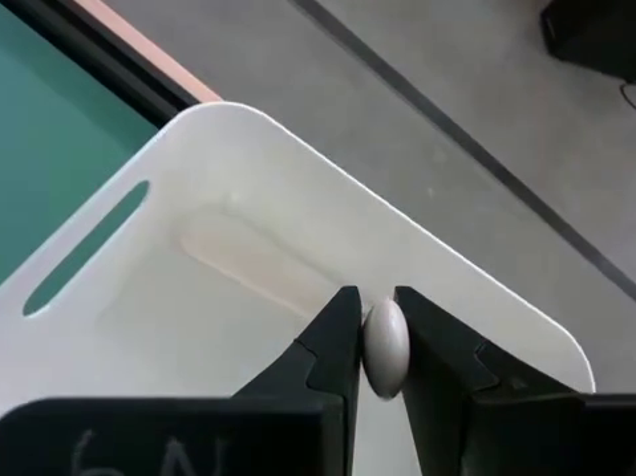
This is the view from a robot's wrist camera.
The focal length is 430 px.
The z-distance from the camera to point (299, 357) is 0.07 m.
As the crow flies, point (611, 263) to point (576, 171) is 0.38 m.
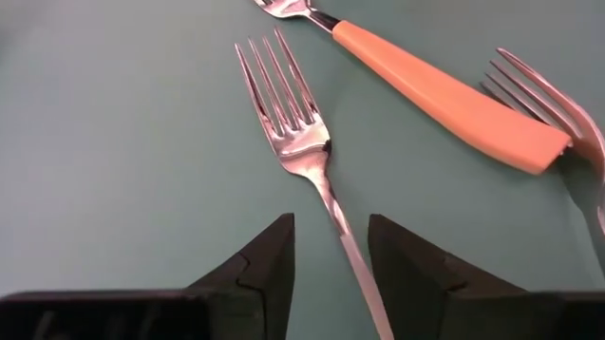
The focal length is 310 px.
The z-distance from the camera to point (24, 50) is 0.20 m.
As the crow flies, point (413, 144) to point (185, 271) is 0.10 m.
